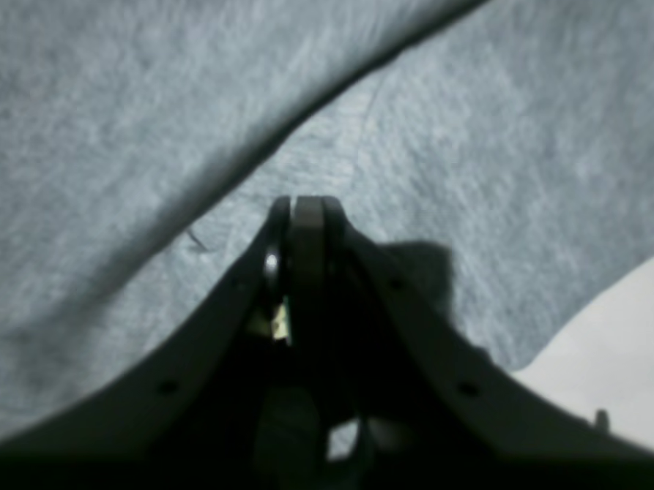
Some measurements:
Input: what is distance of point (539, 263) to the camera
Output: It's about 13.9 cm away.
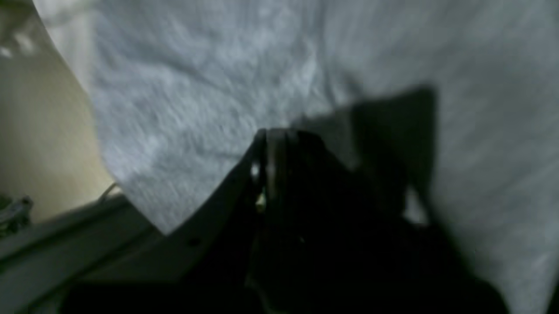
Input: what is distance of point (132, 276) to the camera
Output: It's about 4.8 cm away.
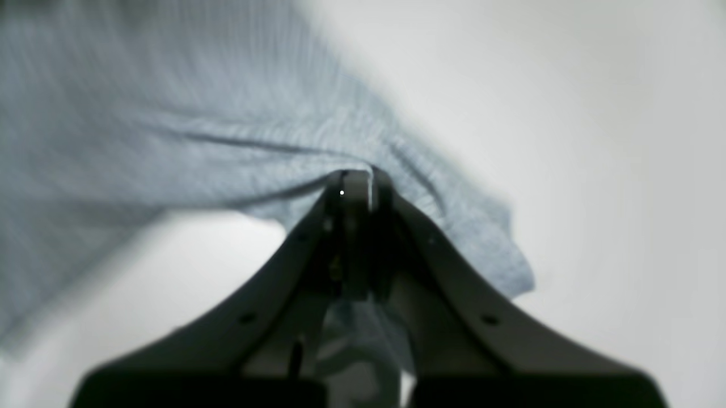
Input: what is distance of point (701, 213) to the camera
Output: It's about 19.5 cm away.
